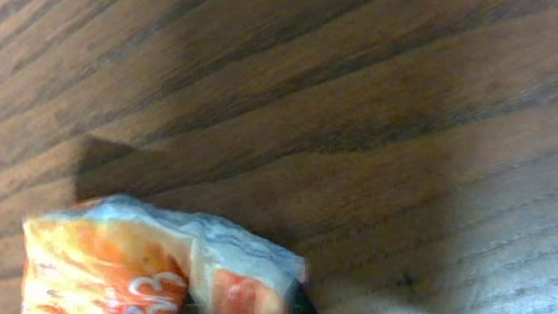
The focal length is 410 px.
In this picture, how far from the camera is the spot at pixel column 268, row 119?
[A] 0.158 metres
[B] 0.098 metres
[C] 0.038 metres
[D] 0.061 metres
[B] 0.098 metres
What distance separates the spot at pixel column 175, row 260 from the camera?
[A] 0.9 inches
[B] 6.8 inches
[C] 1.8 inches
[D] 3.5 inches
[D] 3.5 inches
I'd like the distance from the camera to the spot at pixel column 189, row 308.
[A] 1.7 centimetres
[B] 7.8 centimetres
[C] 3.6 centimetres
[B] 7.8 centimetres
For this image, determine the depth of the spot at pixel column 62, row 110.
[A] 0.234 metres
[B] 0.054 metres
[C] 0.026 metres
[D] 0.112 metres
[D] 0.112 metres
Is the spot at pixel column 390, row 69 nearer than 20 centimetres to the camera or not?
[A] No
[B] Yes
[B] Yes
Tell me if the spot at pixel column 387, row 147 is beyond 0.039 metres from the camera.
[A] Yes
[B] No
[A] Yes
